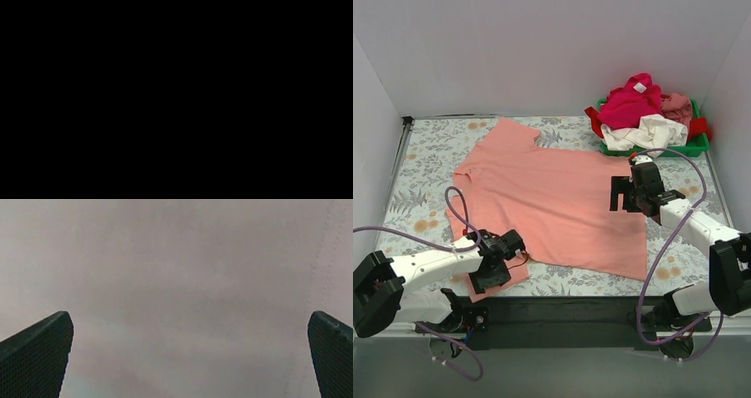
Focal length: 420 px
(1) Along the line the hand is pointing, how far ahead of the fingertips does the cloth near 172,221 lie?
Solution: 67 millimeters
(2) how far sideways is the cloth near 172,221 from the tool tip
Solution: 9 millimeters to the left
